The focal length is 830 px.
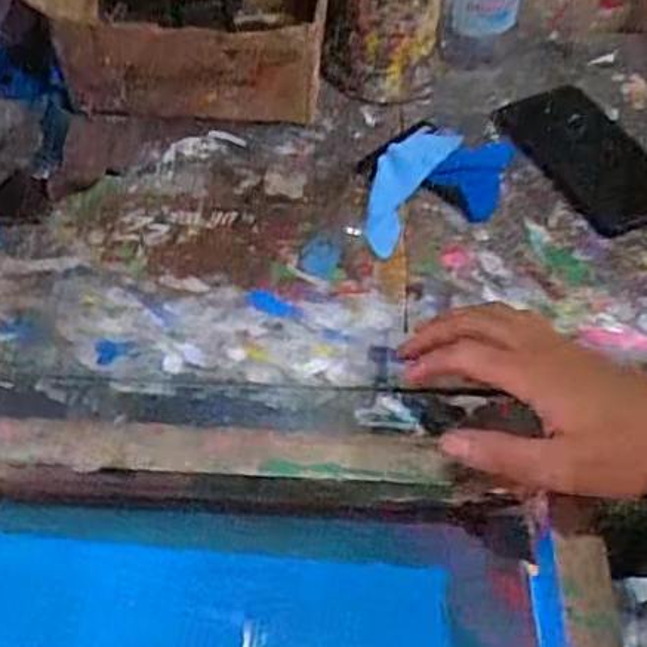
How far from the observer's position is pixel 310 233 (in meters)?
0.591

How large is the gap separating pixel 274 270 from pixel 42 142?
216mm

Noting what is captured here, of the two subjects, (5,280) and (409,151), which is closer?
(5,280)

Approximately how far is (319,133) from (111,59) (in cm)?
16.5

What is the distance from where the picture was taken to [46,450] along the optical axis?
447mm

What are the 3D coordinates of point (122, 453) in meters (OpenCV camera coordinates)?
(-0.108, 0.070, 0.449)

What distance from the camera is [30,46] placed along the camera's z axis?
626 millimetres

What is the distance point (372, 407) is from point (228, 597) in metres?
0.142

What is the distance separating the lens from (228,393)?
52.1 centimetres

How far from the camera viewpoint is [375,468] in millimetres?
450

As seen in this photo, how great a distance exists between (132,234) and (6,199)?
3.64 inches

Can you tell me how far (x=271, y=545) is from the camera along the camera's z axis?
1.521ft

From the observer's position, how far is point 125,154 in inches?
24.77

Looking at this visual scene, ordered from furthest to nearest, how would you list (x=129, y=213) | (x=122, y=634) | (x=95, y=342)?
(x=129, y=213)
(x=95, y=342)
(x=122, y=634)

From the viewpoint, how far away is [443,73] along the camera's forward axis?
2.246ft

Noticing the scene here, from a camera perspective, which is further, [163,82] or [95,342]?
[163,82]

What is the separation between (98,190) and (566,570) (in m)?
0.409

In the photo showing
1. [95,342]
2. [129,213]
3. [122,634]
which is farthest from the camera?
[129,213]

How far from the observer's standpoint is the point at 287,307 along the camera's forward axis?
0.557 meters

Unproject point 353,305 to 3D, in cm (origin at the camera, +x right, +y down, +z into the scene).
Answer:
(2.0, -1.2, 56.2)

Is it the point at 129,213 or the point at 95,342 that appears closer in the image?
the point at 95,342

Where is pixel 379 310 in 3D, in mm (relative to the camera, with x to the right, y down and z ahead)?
(38, -9, 560)

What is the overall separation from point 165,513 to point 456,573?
6.50 inches
